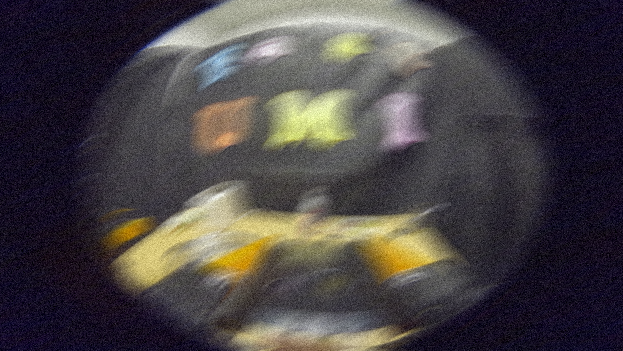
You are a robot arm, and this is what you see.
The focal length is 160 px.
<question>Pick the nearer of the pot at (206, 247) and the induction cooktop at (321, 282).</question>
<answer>the induction cooktop</answer>
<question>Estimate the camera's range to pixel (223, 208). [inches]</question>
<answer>21.4 inches</answer>
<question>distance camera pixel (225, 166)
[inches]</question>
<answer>30.8 inches</answer>
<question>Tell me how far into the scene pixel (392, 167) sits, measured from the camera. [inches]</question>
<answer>28.6 inches</answer>
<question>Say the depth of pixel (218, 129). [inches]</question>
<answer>28.5 inches</answer>
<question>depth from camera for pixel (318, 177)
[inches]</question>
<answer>30.9 inches</answer>
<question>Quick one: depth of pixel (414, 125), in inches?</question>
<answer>25.6 inches</answer>
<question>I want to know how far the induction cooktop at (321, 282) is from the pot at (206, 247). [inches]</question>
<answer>14.4 inches</answer>
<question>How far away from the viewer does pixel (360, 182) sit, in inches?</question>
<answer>30.2 inches</answer>
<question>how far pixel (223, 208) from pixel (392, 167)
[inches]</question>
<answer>31.9 inches</answer>
